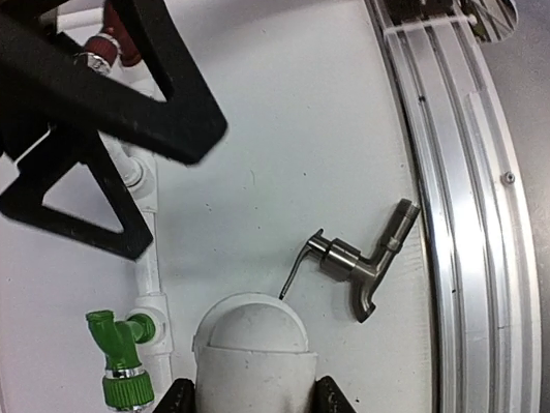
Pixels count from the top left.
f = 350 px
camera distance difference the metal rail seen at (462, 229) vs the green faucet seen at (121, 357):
1.7 inches
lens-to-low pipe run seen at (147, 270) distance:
13.3 inches
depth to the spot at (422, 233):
11.2 inches
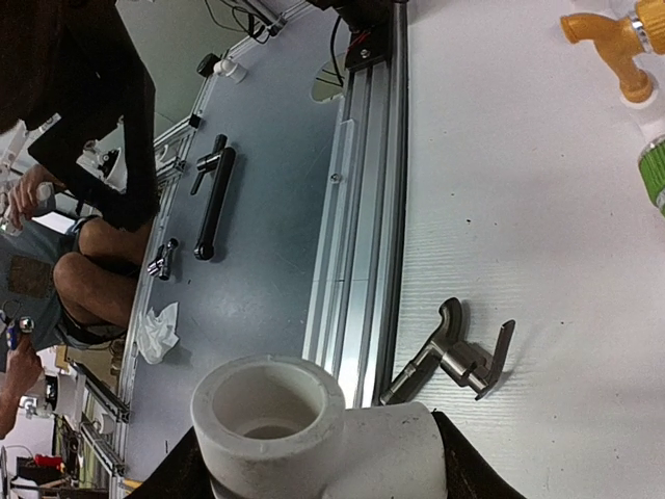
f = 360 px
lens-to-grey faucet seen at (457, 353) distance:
10.1 inches
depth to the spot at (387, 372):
12.2 inches
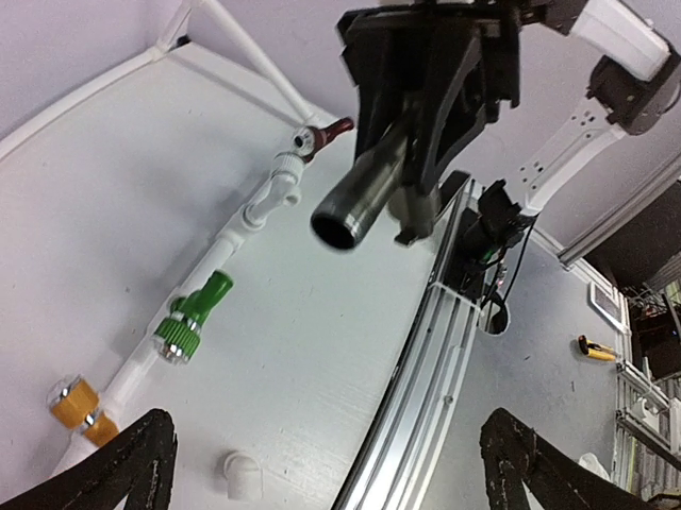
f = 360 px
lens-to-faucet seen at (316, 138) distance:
17.7 inches
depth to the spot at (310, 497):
13.0 inches
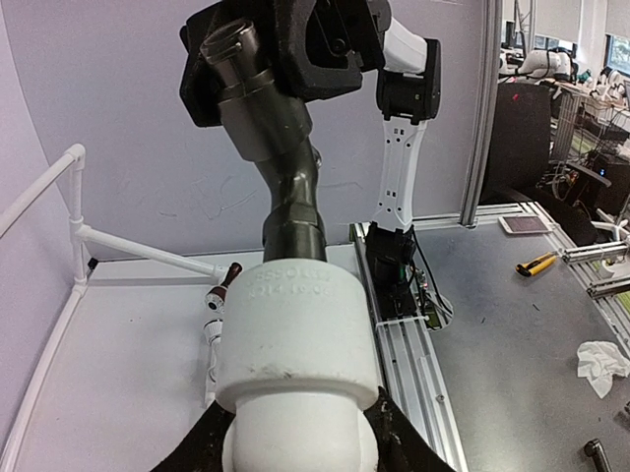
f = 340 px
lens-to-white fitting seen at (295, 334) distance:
2.7 inches
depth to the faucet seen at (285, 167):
4.5 inches
